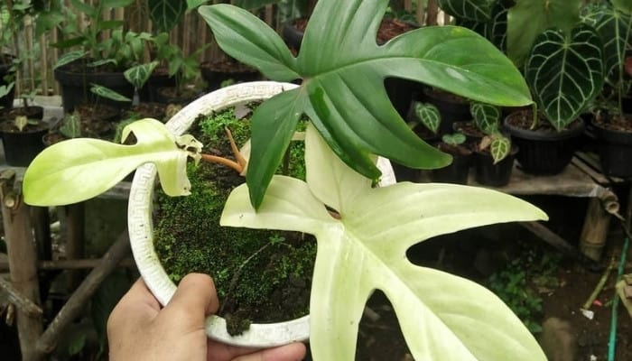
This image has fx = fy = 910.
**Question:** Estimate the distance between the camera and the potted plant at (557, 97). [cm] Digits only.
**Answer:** 163

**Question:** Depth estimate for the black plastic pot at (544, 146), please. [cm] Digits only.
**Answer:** 177

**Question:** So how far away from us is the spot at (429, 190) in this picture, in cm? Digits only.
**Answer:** 87

